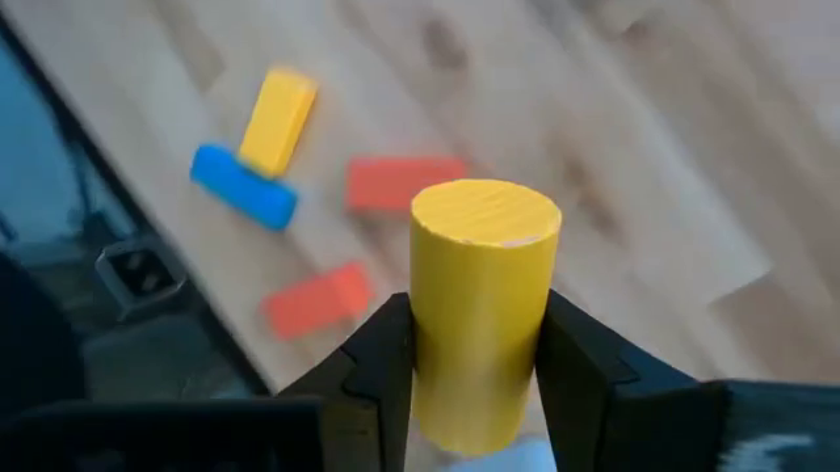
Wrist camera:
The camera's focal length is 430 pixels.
To wedge a folded napkin into the gap between the yellow cylinder at <486, 223> and the yellow block at <286, 92>, which side of the yellow cylinder at <486, 223> should it go against, from the camera's view: right or left?
Answer: Left.
Suppose you list the objects from nearest to farthest relative to the camera. Is the yellow block at <286, 92> listed earlier than the yellow cylinder at <486, 223>?
Answer: No.
If I tell someone standing where the camera is to look right of the yellow block at <286, 92> to find the yellow cylinder at <486, 223>, is that correct advice?
Answer: Yes.
For which would a laser rangefinder at the camera measure a longer light flight time: the yellow cylinder at <486, 223> or the blue block at <260, 197>?
Answer: The blue block.
